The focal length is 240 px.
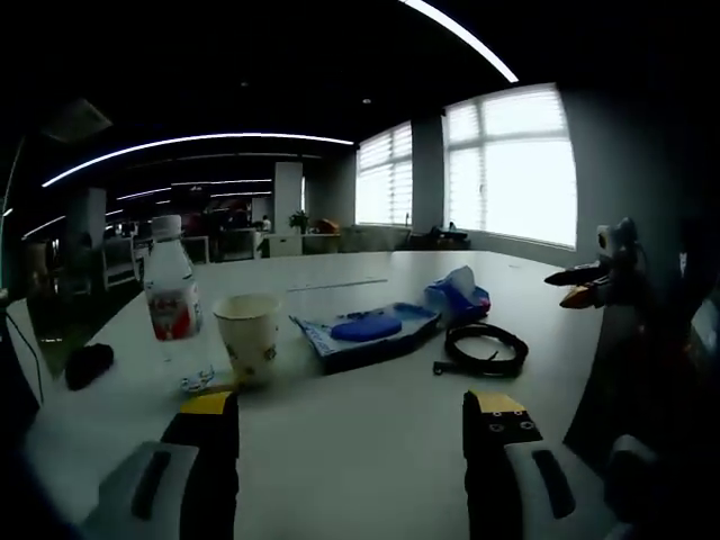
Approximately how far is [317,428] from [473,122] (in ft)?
10.66

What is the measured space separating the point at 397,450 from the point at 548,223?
7.977ft

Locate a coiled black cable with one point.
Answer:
(484, 349)

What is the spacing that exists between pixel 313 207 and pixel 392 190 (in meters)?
2.57

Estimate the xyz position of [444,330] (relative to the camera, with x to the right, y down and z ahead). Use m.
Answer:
(0.142, 0.075, 0.368)

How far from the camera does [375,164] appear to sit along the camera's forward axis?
4029mm

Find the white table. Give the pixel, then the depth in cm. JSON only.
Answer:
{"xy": [371, 451], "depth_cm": 14.8}

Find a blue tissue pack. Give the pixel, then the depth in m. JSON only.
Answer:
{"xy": [458, 295], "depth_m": 0.391}

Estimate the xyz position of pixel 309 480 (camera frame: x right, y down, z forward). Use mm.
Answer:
(-33, 133, 118)

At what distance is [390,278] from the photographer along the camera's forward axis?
0.74 meters

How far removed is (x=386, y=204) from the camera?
389.6cm

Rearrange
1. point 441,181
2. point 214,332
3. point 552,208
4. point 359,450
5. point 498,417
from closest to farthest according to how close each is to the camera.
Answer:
point 498,417 < point 359,450 < point 214,332 < point 552,208 < point 441,181

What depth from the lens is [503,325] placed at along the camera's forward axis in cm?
37.5

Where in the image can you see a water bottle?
(171,291)

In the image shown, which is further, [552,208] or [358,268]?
[552,208]

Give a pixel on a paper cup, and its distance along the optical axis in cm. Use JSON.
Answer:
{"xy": [248, 335], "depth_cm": 19.4}

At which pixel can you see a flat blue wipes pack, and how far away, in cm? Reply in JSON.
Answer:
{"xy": [366, 330], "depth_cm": 32.6}

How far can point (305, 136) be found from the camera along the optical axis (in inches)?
148.87

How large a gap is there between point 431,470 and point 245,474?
13.2cm

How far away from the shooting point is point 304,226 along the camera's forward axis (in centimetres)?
365.2

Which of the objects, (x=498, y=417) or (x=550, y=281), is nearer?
(x=498, y=417)

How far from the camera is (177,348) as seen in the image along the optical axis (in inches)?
6.81

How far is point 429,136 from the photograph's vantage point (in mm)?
2791
